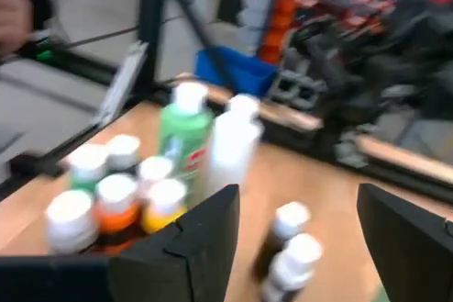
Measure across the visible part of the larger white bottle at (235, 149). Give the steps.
True size ≈ 4.9 cm
Edges: (209, 142), (253, 155)
Size in the image = √((253 - 209)² + (155 - 142)²) = 46 px
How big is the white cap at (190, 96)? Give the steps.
True size ≈ 3.2 cm
Edges: (190, 82), (190, 114)
Size in the image = 114 - 82 = 32 px
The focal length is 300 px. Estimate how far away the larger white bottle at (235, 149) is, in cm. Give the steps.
Distance from the camera = focal length · true size / size in the image = 300 · 4.9 / 46 = 32.0 cm
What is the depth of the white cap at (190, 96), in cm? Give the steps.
Distance from the camera = focal length · true size / size in the image = 300 · 3.2 / 32 = 30.0 cm
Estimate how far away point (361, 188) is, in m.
0.104
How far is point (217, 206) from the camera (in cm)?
8.4
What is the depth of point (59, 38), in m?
0.596
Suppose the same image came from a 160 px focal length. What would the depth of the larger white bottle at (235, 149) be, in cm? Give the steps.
Distance from the camera = focal length · true size / size in the image = 160 · 4.9 / 46 = 17.0 cm
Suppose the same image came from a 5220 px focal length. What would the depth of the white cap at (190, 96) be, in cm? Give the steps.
Distance from the camera = focal length · true size / size in the image = 5220 · 3.2 / 32 = 522.0 cm
